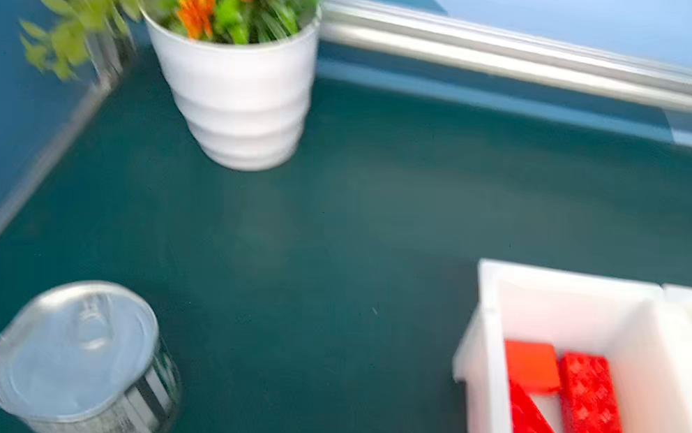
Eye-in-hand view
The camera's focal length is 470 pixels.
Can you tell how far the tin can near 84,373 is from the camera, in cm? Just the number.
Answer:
23.6
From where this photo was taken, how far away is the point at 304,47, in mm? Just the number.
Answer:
371
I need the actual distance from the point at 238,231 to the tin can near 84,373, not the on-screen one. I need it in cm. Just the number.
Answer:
15.8
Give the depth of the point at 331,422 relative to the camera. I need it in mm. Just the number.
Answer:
282
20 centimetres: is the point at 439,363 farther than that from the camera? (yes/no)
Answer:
yes
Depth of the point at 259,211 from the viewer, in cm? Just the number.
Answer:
39.1
